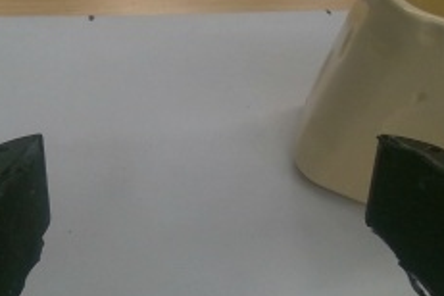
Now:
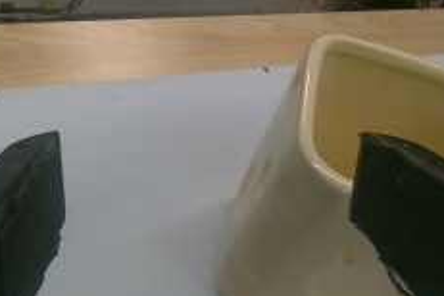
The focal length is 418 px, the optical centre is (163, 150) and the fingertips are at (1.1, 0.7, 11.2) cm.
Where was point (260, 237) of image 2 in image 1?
[342, 94]
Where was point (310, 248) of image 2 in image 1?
[389, 90]
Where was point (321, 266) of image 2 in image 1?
[398, 107]
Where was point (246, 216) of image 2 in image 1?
[325, 87]
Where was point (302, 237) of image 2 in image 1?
[383, 79]
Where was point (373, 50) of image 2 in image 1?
out of view
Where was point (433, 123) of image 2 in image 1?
out of view
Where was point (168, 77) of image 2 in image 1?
[238, 13]
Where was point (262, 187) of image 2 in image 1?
[343, 54]
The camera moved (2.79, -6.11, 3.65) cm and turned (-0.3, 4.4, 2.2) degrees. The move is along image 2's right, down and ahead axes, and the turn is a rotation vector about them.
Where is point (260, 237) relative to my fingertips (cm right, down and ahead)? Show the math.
In image 1: (342, 94)
Lens distortion: small
Corrected for the turn = (342, 94) rotated by (0.3, -4.4, -2.2) degrees = (303, 87)
Parallax in y = 87 - 237 = -150 px
Pixels from centre = 87 - 150 = -63 px
Depth = (focal length · move down - pixels from centre · move ahead) / parallax = (418 · (-6.11) - (-63) · 3.65) / (-150) = (-2553.98 - (-229.95)) / (-150) = -2324.03 / (-150) = 15.5 cm
Right of the camera = (x - centre x) · depth / focal length = (260 - 163) · 15.5 / 418 = 3.6 cm
Down from the camera = (y - centre y) · depth / focal length = (237 - 150) · 15.5 / 418 = 3.2 cm
From the fingertips = (right, down, depth) - fingertips = (3.6, 3.2, 15.5) - (1.1, 0.7, 11.2) = (2.5, 2.5, 4.3) cm
If I closed now, would that point be between the fingertips? no
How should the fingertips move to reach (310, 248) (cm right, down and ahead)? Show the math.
In image 1: (389, 90)
Lens distortion: small
Corrected for the turn = (389, 90) rotated by (0.3, -4.4, -2.2) degrees = (347, 82)
Parallax in y = 82 - 248 = -166 px
Pixels from centre = 82 - 150 = -68 px
Depth = (focal length · move down - pixels from centre · move ahead) / parallax = (418 · (-6.11) - (-68) · 3.65) / (-166) = (-2553.98 - (-248.2)) / (-166) = -2305.78 / (-166) = 13.9 cm
Right of the camera = (x - centre x) · depth / focal length = (310 - 163) · 13.9 / 418 = 4.9 cm
Down from the camera = (y - centre y) · depth / focal length = (248 - 150) · 13.9 / 418 = 3.3 cm
From the fingertips = (right, down, depth) - fingertips = (4.9, 3.3, 13.9) - (1.1, 0.7, 11.2) = (3.8, 2.6, 2.7) cm
If I closed now, would that point be between the fingertips? no
